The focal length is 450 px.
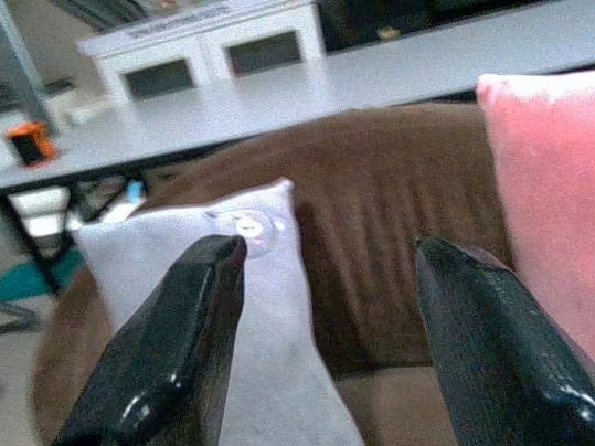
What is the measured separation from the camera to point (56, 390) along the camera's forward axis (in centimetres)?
53.6

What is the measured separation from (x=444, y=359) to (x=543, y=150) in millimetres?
342

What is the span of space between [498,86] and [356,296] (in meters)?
0.35

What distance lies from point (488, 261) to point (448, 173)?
567mm

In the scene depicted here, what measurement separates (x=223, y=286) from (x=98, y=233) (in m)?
0.51

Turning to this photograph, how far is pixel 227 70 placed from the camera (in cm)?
136.5

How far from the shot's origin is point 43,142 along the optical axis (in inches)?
37.55

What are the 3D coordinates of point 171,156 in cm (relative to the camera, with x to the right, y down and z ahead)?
(-23.1, -12.3, 82.6)

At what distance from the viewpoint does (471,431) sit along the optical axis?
0.07 meters

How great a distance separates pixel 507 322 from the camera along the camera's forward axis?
66 millimetres

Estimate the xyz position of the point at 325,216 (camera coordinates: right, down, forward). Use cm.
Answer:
(4.0, -0.9, 65.3)

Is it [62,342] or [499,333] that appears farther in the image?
[62,342]

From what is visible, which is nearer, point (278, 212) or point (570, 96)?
point (570, 96)

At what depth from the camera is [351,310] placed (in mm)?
659

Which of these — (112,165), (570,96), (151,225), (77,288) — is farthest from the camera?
(112,165)

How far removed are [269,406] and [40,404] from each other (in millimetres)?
286

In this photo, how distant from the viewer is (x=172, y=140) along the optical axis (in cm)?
88.4

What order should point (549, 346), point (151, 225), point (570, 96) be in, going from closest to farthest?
point (549, 346) < point (570, 96) < point (151, 225)

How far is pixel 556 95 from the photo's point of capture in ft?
1.18

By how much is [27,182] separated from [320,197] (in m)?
0.61

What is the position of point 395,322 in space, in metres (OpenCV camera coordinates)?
(0.141, 0.143, 0.653)

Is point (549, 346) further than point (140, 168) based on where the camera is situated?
No

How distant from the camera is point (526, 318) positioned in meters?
0.07
